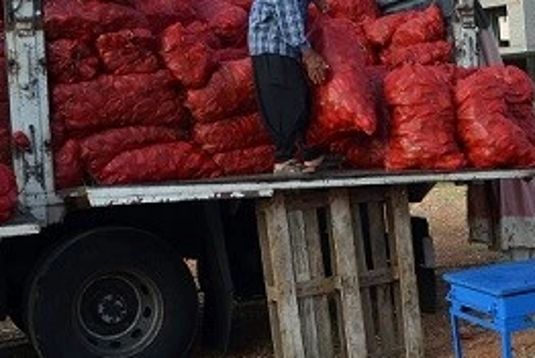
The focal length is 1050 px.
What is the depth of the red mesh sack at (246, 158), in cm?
625.0
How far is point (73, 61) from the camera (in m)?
5.930
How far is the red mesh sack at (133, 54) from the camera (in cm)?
605.5
